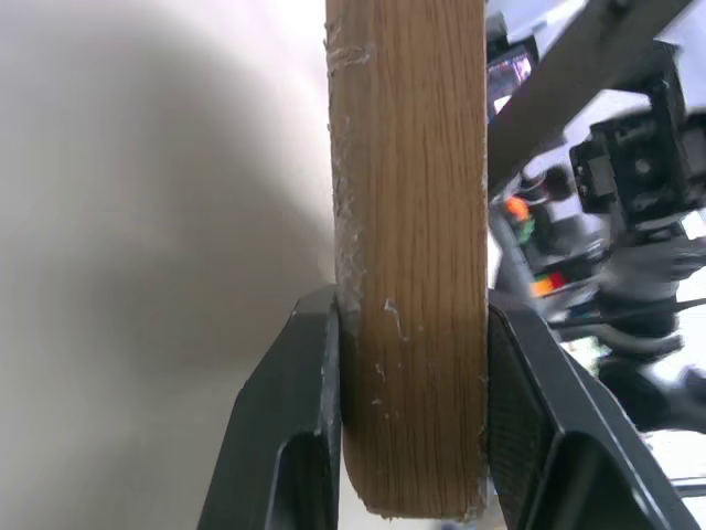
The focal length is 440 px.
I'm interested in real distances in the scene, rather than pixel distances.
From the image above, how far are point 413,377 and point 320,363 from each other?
0.02 m

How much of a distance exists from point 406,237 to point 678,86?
0.608 ft

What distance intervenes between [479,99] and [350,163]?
0.02 m

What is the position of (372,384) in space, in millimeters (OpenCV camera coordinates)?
(3, 20, 73)

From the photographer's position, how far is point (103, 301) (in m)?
0.10

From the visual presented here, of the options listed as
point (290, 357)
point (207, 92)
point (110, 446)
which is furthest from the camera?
point (207, 92)

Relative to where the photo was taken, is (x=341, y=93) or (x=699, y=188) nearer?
(x=341, y=93)

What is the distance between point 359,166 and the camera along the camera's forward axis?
0.237ft

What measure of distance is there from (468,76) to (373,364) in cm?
5.0

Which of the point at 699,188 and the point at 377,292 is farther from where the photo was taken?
the point at 699,188

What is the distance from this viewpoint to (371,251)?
7.2cm

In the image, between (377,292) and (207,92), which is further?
(207,92)

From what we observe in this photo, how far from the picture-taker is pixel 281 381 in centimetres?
6.1

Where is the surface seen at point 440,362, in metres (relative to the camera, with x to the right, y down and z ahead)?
(0.014, 0.016, 0.072)

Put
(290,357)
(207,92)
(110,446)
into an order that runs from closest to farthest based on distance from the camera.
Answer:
(290,357)
(110,446)
(207,92)

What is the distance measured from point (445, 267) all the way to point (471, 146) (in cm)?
2.1

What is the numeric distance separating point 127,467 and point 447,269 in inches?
2.94

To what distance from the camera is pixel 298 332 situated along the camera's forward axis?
7.0cm

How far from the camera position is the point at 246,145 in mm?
166

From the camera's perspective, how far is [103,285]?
0.332ft

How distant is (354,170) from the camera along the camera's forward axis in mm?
73

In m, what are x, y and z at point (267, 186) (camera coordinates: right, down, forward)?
(-0.033, -0.031, 0.166)

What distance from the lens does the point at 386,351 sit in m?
0.07
